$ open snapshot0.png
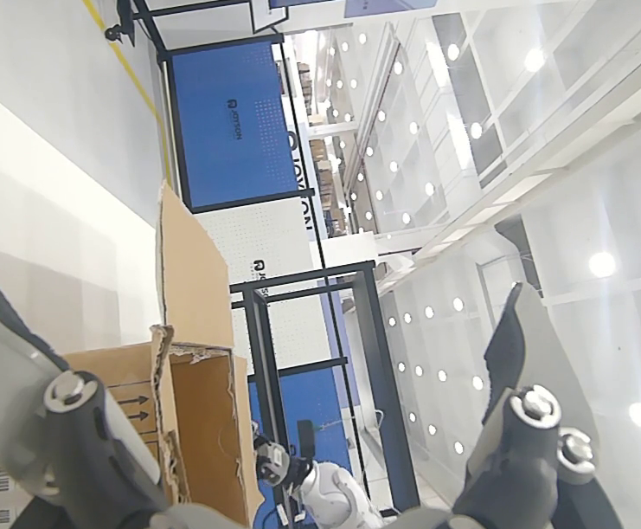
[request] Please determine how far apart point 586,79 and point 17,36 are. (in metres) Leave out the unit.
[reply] 5.49
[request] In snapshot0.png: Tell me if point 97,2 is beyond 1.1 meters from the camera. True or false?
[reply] True
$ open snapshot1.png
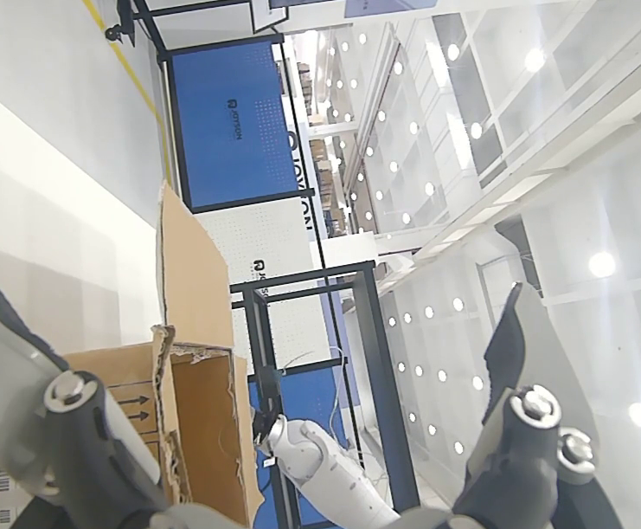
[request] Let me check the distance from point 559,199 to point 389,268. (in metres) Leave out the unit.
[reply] 2.46
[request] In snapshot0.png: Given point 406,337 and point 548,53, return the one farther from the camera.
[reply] point 406,337
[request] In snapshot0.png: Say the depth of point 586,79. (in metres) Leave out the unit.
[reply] 4.74
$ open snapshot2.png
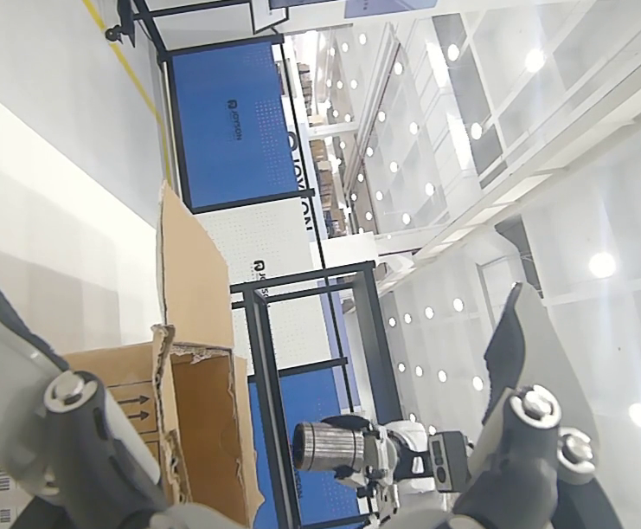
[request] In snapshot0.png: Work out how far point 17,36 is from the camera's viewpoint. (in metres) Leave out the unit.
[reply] 1.50
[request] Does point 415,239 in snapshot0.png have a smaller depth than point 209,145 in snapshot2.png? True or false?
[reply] False
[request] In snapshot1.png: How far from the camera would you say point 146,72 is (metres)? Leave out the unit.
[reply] 3.24
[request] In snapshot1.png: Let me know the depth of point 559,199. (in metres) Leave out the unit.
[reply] 5.58
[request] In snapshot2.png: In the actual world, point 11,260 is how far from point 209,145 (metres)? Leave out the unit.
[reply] 3.48
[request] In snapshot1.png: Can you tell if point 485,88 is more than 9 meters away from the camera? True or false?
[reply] False
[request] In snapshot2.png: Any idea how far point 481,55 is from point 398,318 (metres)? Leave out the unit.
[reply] 3.90
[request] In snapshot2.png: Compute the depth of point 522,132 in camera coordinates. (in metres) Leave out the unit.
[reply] 5.19
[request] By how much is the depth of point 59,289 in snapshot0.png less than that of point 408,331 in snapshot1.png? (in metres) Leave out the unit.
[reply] 6.26
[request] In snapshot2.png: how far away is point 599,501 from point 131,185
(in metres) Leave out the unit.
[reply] 2.79
